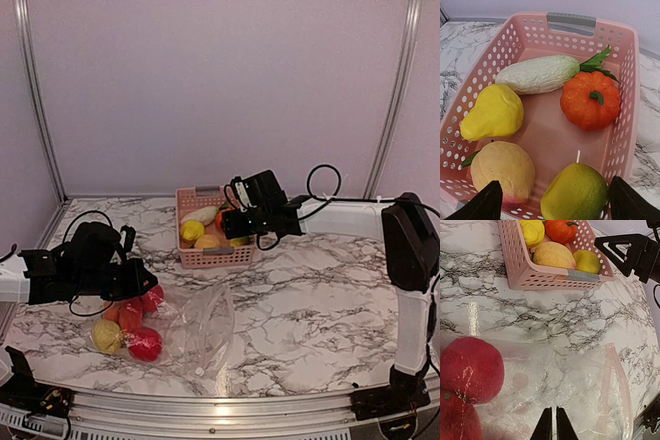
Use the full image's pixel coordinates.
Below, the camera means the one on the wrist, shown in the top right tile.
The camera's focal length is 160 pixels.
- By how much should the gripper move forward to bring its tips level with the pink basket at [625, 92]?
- About 12.6 centimetres.
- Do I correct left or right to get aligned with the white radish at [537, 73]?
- Left.
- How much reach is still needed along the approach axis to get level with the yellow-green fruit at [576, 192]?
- About 1.7 centimetres.
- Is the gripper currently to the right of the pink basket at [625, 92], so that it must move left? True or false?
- False.
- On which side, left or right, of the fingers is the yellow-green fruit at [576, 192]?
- Right.
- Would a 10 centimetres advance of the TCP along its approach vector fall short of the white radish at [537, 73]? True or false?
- True.
